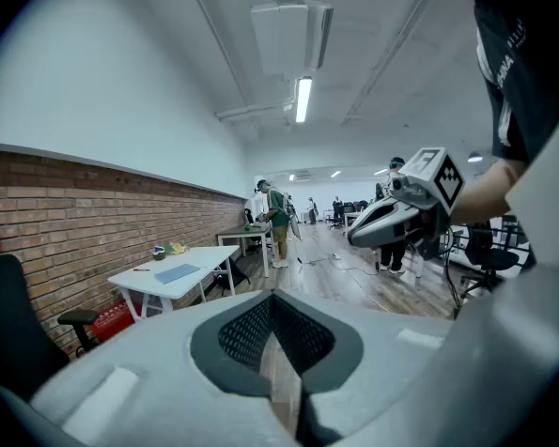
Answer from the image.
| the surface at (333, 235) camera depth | 455 cm. |
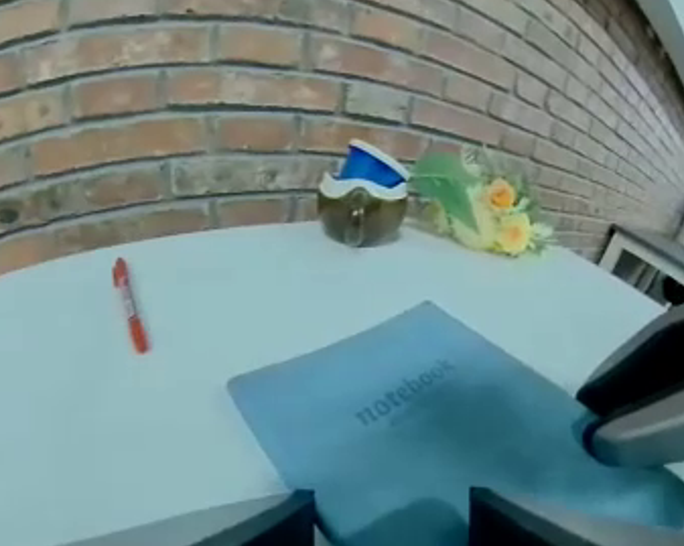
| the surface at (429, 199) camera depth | 36 cm. |
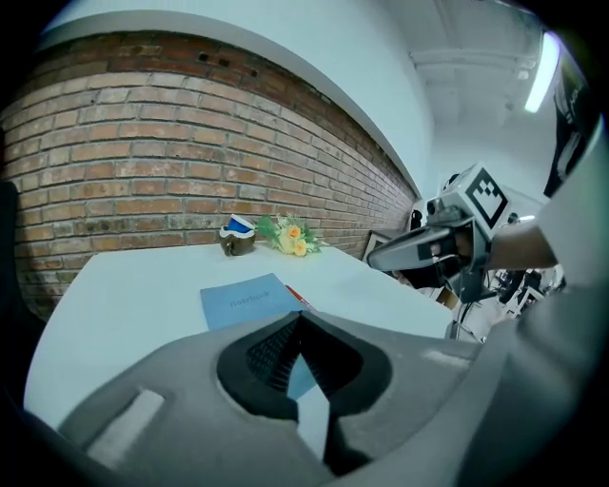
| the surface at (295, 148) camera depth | 57 cm. |
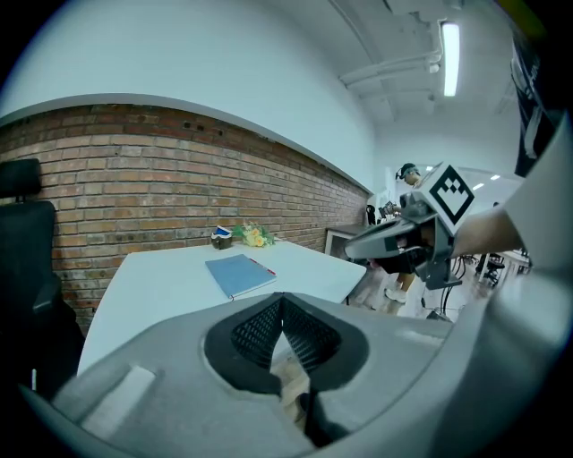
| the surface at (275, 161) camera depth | 96 cm. |
